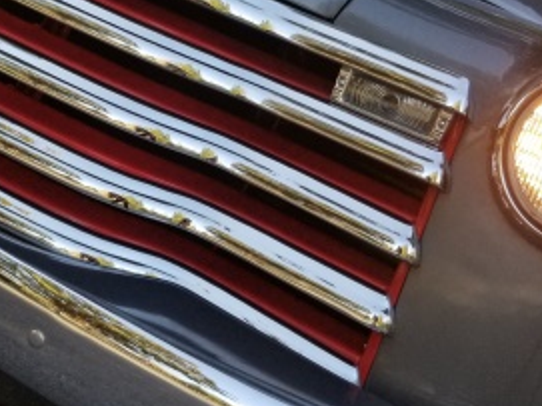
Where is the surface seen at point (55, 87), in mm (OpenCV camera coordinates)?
(-434, -233, 2367)

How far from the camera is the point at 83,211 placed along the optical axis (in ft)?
7.81

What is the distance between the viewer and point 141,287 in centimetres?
225

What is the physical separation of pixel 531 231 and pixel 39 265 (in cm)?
89

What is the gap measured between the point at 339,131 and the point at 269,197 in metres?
0.22

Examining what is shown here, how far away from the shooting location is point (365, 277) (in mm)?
2244

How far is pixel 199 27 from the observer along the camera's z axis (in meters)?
2.35

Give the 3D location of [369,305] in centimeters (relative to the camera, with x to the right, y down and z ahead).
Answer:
(18, 18, 220)

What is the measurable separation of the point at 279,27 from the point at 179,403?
72 cm

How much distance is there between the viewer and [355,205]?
7.30 ft

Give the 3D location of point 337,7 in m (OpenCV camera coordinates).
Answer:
(0.13, -0.38, 2.34)

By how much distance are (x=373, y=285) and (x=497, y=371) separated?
27 cm

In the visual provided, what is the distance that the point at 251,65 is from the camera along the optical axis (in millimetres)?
2298

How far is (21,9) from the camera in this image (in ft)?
8.17

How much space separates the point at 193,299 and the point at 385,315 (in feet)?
1.19

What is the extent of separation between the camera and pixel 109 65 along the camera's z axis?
2396mm

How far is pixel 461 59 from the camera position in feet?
7.28

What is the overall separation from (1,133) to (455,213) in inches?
36.0
